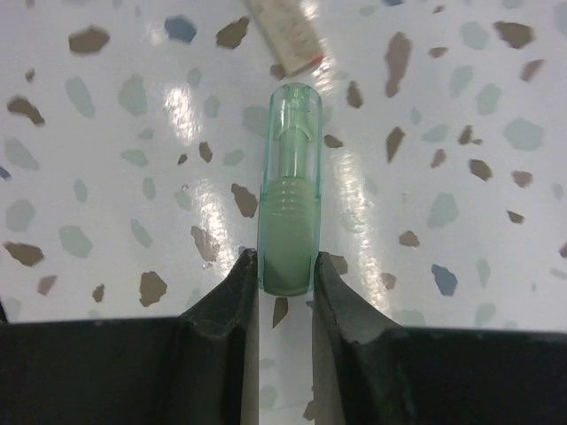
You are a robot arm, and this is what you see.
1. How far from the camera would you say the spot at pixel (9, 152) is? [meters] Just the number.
0.176
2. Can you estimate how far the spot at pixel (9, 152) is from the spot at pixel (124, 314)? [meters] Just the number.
0.102
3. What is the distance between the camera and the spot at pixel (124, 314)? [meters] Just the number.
0.187
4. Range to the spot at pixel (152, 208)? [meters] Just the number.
0.180
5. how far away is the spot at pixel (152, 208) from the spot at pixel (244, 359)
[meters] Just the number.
0.120
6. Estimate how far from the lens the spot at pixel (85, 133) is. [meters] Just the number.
0.175
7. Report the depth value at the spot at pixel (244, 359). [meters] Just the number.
0.084
